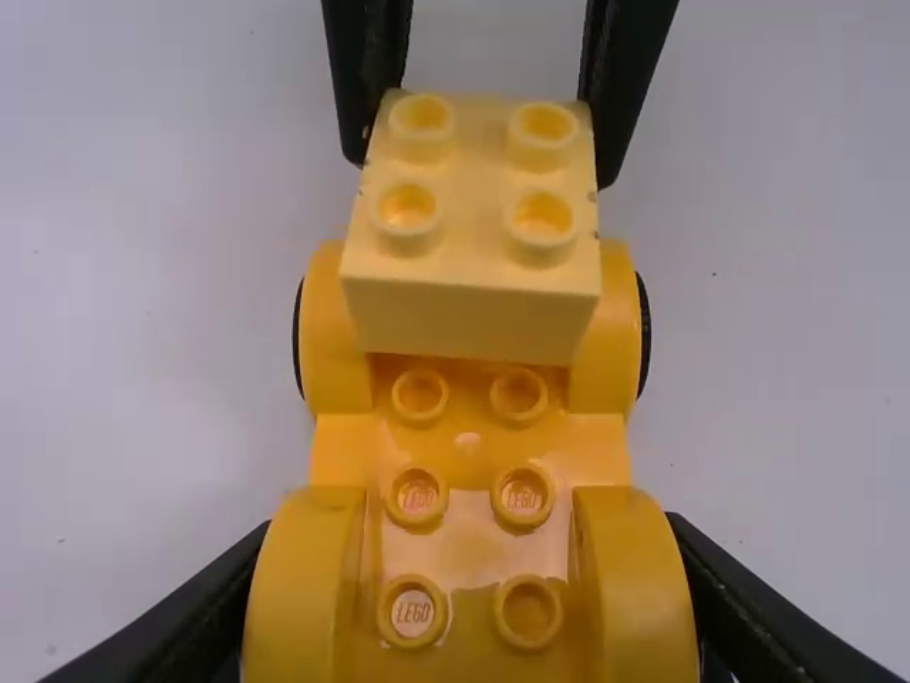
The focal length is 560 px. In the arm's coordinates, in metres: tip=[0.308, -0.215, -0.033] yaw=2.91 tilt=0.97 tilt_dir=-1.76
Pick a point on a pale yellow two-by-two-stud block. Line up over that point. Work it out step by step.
Pale yellow two-by-two-stud block: at (469, 292)
Spot straight below the gripper: (470, 548)
Offset right in the picture: about 0.003 m
Offset up in the picture: about 0.023 m
Picture right, in the arm's axes = (cos(yaw), sin(yaw)) = (cos(2.91), sin(2.91)) = (-0.973, 0.230)
Picture up, in the arm's axes = (-sin(yaw), cos(yaw)) = (-0.230, -0.973)
Move = offset right * picture right + offset up * picture up = 0.003 * (-0.973, 0.230) + 0.023 * (-0.230, -0.973) = (-0.008, -0.022) m
Target = tip + move = (0.308, -0.215) + (-0.008, -0.022) = (0.300, -0.237) m
Length of the move = sqrt((-0.008)^2 + (-0.022)^2) = 0.023 m
Lined up to begin with (within 0.02 m)? 0.023 >= 0.02, so no
